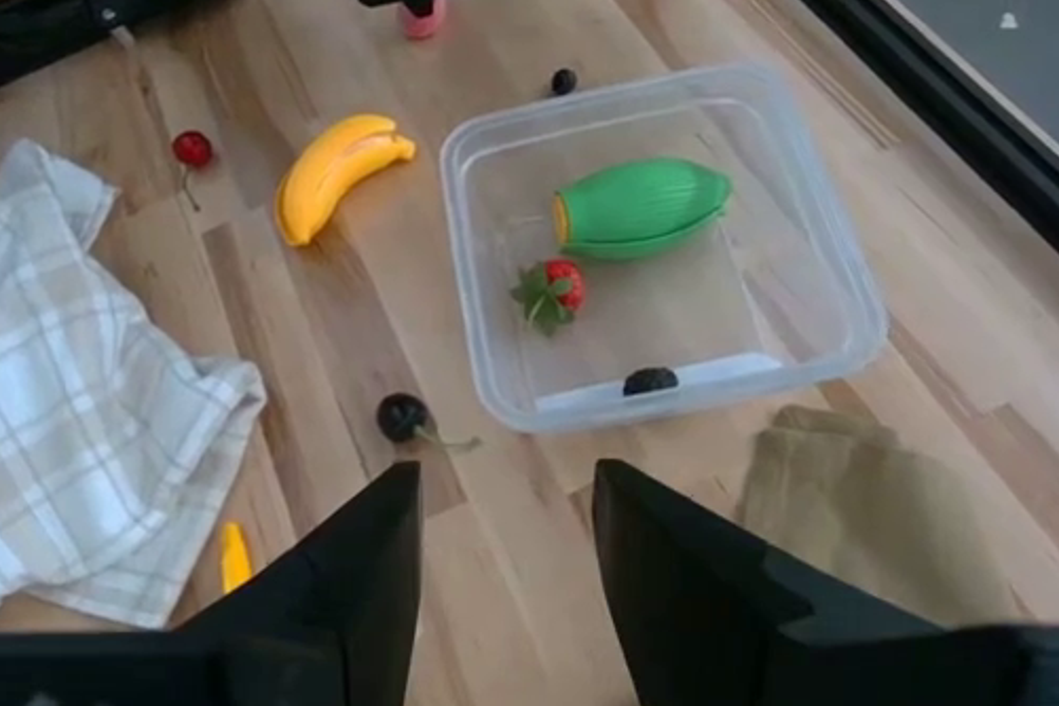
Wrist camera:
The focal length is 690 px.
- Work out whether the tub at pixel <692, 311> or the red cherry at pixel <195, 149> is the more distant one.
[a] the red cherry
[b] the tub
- [a] the red cherry
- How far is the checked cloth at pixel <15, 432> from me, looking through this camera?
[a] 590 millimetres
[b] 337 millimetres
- [b] 337 millimetres
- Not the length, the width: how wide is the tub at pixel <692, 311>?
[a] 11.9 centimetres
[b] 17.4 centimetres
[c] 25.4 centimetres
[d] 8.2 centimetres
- [b] 17.4 centimetres
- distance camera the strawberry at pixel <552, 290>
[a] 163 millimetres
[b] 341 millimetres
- [b] 341 millimetres
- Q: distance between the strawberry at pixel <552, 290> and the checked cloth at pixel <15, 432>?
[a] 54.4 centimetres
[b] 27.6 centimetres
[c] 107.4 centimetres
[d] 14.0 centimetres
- [b] 27.6 centimetres
